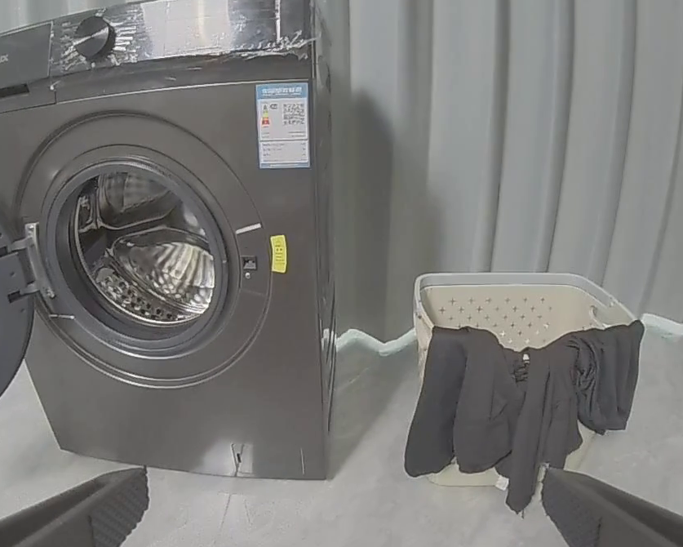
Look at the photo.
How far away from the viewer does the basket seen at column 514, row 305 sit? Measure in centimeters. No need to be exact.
About 86 cm.
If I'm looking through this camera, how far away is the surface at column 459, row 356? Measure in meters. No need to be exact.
About 0.61 m.
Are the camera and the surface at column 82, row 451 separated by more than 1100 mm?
No.
